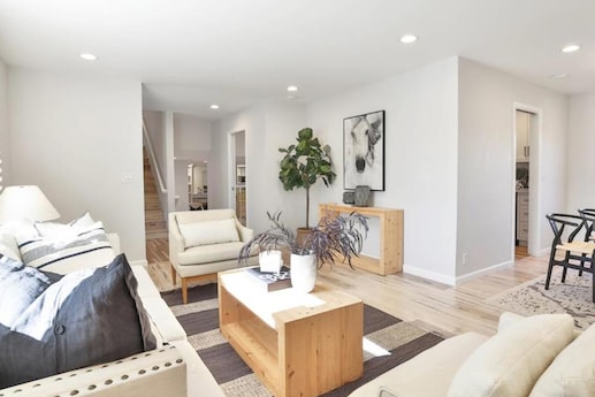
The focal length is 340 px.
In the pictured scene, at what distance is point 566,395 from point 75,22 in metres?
3.47

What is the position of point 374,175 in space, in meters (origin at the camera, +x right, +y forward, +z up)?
(1.01, 4.37, 0.30)

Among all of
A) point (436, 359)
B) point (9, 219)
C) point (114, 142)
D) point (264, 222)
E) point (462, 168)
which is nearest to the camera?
point (436, 359)

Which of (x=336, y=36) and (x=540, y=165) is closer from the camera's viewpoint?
(x=336, y=36)

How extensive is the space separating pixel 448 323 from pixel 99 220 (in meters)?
3.91

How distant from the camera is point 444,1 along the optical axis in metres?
2.26

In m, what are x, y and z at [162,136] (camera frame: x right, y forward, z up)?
(-2.66, 6.93, 1.24)

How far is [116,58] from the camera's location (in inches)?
136

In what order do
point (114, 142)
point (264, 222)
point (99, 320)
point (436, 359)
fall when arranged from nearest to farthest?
point (99, 320), point (436, 359), point (114, 142), point (264, 222)

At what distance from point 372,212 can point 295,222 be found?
6.14 feet

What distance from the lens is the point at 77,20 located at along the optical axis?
8.62 ft

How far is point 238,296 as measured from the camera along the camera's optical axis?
87.1 inches

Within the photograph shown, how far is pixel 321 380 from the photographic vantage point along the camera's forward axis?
1852mm

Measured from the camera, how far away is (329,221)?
7.23 feet

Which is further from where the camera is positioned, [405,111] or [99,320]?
[405,111]

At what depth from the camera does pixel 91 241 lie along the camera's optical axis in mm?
2442

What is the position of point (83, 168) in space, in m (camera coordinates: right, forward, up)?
(-2.48, 4.10, 0.35)

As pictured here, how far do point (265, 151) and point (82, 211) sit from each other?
255 centimetres

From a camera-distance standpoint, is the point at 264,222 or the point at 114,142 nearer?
the point at 114,142

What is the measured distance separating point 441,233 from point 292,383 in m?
2.51

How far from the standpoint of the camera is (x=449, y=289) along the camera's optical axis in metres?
3.42

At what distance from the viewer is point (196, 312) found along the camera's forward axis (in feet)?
9.78

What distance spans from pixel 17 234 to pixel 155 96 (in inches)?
130
